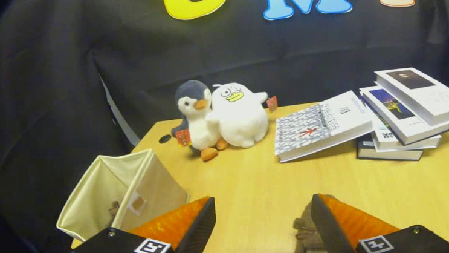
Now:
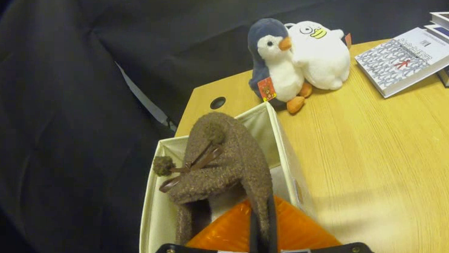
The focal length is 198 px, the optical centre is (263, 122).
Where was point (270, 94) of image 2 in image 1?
[186, 142]
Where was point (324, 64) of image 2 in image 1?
[231, 125]
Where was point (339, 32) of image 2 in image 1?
[263, 95]
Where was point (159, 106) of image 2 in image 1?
[134, 130]
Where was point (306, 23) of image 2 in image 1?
[229, 86]
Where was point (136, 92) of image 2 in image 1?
[114, 114]
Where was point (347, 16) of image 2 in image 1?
[295, 74]
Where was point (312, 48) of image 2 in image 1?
[224, 110]
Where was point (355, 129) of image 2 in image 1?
[238, 185]
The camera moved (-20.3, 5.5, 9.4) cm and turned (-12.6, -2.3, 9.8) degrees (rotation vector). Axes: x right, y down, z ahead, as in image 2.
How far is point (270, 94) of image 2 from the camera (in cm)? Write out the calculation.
Match in image 1: (186, 142)
Lens distortion: too large to triangulate
Depth: about 42.7 cm
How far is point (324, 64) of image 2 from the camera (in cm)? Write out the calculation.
Match in image 1: (231, 125)
Lens distortion: too large to triangulate
Depth: about 40.4 cm
